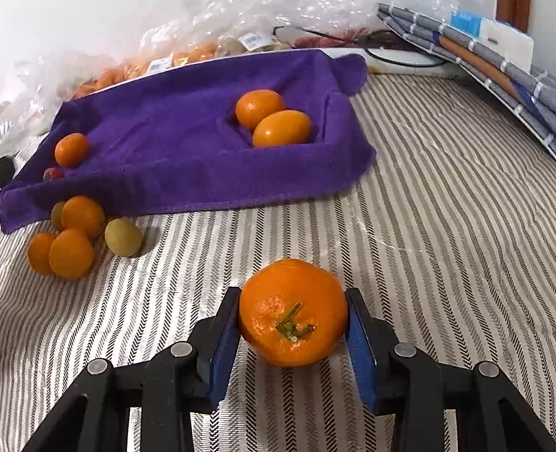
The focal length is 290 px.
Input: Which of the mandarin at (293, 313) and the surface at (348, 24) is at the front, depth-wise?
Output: mandarin at (293, 313)
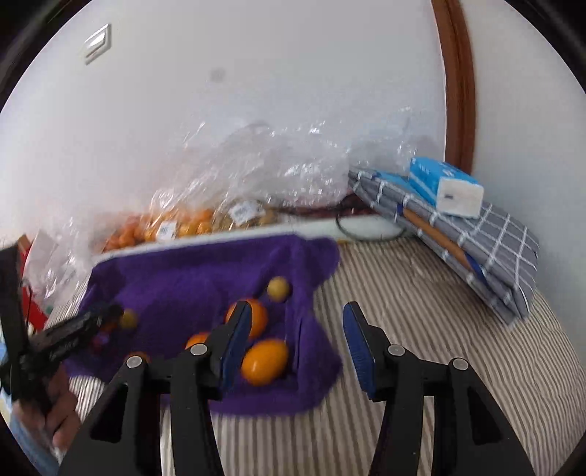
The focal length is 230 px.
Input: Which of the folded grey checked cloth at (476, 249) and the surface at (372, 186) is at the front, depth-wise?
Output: folded grey checked cloth at (476, 249)
